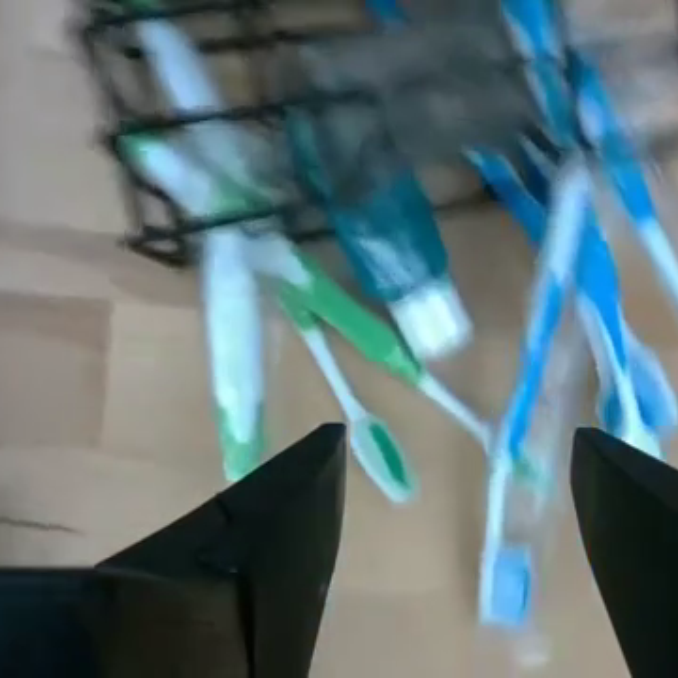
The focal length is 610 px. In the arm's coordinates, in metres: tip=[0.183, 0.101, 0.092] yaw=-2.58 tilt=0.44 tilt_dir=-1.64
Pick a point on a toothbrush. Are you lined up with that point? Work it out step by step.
Toothbrush: at (371, 441)
Going straight down, the gripper lands at: (353, 402)
Error right in the image ≈ 0.004 m
Error up in the image ≈ -0.012 m
Image right, in the arm's axes = (cos(yaw), sin(yaw)) = (cos(-2.58), sin(-2.58)) = (-0.846, -0.533)
Image up, in the arm's axes = (-sin(yaw), cos(yaw)) = (0.533, -0.846)
Move = error right * image right + error up * image up = 0.004 * (-0.846, -0.533) + (-0.012) * (0.533, -0.846) = (-0.010, 0.008) m
Target = tip + move = (0.183, 0.101) + (-0.010, 0.008) = (0.173, 0.109) m
Length of the move = sqrt((-0.010)^2 + 0.008^2) = 0.013 m
Lined up (within 0.02 m)? 0.013 < 0.02, so yes
